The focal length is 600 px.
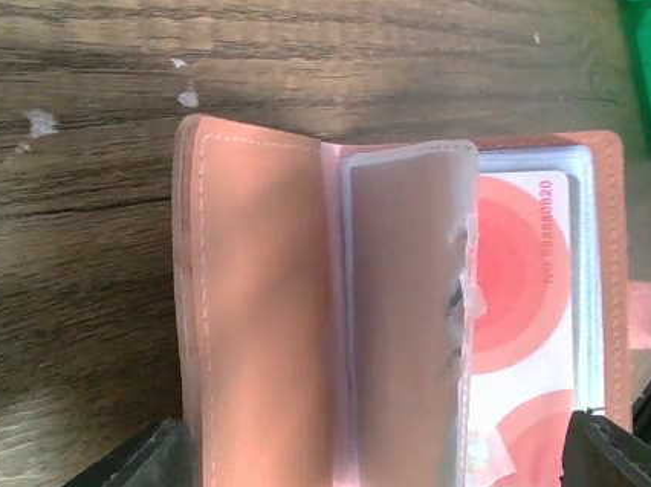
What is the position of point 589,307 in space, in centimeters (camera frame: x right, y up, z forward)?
(6.8, -1.7, 14.9)

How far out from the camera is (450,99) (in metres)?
0.214

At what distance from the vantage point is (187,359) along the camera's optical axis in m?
0.101

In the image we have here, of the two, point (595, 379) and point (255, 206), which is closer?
point (255, 206)

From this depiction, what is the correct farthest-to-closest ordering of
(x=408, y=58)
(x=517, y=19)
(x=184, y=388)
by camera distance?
1. (x=517, y=19)
2. (x=408, y=58)
3. (x=184, y=388)

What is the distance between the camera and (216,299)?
0.104 meters

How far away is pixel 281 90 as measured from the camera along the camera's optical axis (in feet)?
0.512

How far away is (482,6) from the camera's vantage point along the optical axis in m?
0.231

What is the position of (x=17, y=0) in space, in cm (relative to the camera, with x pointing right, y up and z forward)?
(-5.5, 4.4, 11.1)

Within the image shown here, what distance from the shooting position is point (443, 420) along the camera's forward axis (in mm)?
111

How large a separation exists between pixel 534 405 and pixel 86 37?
0.135 m

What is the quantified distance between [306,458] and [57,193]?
7.3 centimetres

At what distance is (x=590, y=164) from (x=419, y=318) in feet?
0.226

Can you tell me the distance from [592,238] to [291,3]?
0.100 metres

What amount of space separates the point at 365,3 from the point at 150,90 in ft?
0.266

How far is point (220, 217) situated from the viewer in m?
0.105

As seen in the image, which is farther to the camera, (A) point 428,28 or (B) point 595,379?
(A) point 428,28

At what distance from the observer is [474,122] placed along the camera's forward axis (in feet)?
0.740

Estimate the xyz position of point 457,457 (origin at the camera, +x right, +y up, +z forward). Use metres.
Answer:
(0.024, -0.039, 0.108)

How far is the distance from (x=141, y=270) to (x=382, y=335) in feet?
0.173

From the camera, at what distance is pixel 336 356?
139 mm

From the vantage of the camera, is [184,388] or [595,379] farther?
[595,379]

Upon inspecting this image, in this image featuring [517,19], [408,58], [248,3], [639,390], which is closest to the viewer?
[248,3]
